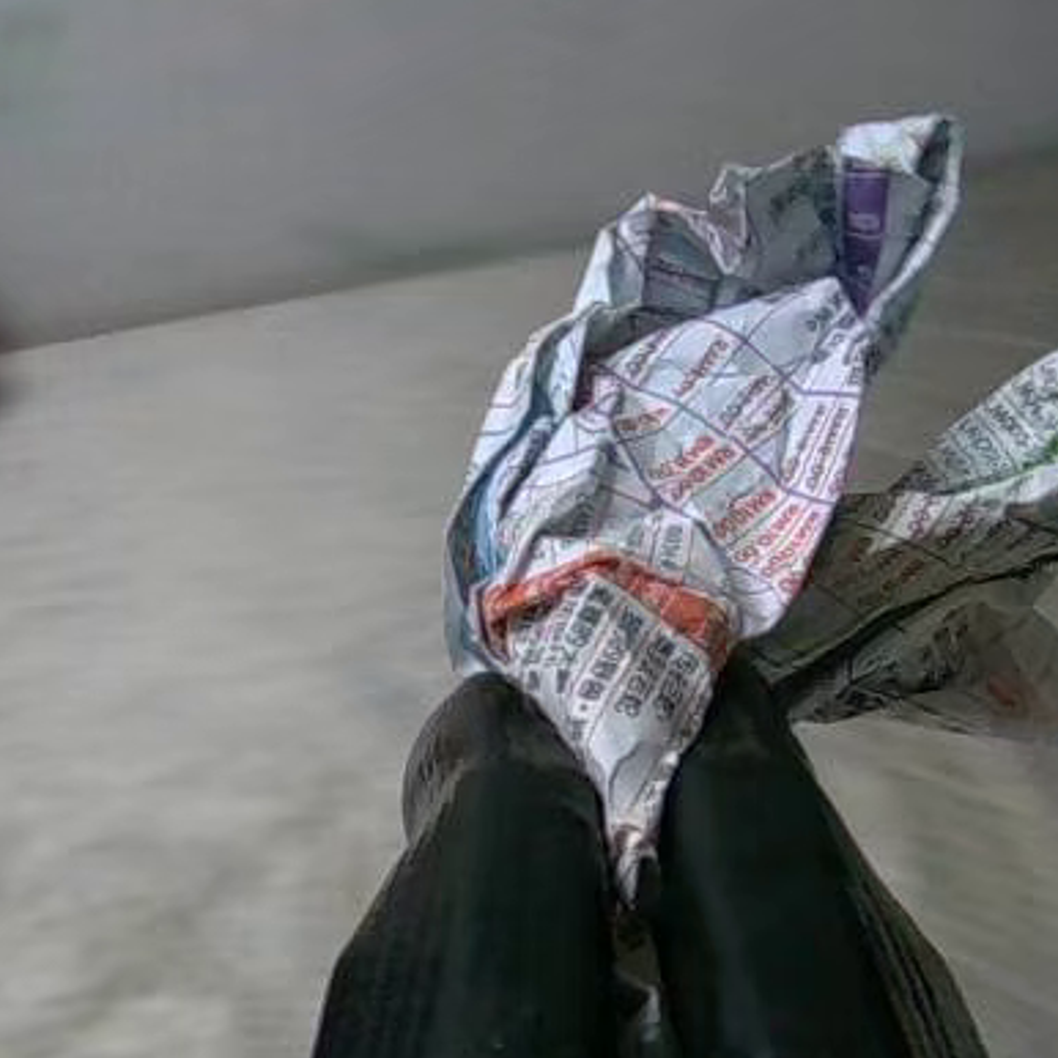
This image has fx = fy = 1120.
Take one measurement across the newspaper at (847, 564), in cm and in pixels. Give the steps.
Actual span ≈ 6.9 cm
Opposite edges: (574, 308), (1028, 733)
Span in pixels = √((1028 − 574)² + (733 − 308)²) = 622 px
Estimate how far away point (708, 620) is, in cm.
8.5
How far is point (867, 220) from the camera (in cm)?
11.4
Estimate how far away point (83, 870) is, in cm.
60.2
